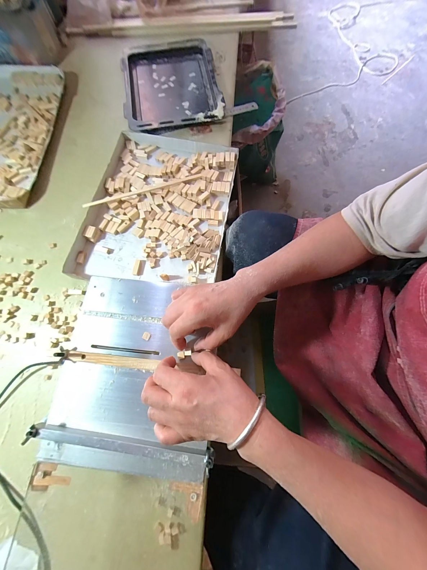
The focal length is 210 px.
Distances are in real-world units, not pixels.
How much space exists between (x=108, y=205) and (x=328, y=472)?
591 millimetres

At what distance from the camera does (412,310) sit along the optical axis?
0.235 m

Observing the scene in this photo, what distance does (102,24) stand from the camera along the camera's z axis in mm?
674

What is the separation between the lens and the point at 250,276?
11.76 inches

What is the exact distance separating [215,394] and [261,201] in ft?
4.571

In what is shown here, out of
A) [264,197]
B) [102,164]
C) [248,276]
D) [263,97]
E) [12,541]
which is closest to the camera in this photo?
[248,276]

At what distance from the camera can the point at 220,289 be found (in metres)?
0.295

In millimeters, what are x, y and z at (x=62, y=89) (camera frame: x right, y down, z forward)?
(-433, -559, 613)

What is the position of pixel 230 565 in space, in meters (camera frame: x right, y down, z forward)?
(0.028, 0.463, 0.353)

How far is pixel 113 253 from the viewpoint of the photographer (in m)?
0.482

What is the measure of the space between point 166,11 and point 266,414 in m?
1.175

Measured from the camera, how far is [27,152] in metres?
0.547

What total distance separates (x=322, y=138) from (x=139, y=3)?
54.03 inches

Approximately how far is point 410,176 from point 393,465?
0.386 m

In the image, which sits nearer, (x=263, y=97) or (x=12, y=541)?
(x=12, y=541)

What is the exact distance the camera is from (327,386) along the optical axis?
36.1cm

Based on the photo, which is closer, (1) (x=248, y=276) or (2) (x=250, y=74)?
(1) (x=248, y=276)

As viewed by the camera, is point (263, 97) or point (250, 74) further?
point (263, 97)

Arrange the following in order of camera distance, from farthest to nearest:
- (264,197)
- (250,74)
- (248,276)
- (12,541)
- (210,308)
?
(264,197) → (250,74) → (12,541) → (248,276) → (210,308)

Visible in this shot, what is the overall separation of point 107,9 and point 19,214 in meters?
0.747

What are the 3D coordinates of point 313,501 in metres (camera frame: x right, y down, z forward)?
(0.100, 0.217, 0.214)

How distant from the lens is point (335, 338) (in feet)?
1.266

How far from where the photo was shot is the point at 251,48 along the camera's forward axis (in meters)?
1.343
